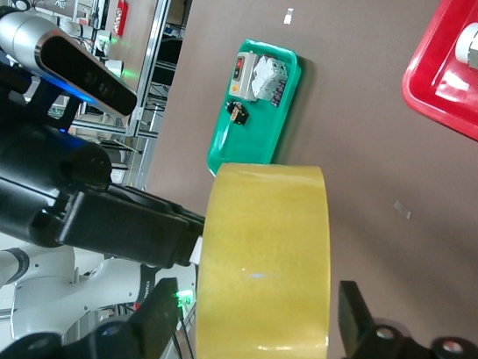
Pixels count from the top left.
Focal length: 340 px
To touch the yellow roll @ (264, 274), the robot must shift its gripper 0.3 centimeters to the right, 2.1 centimeters up and 2.5 centimeters back.
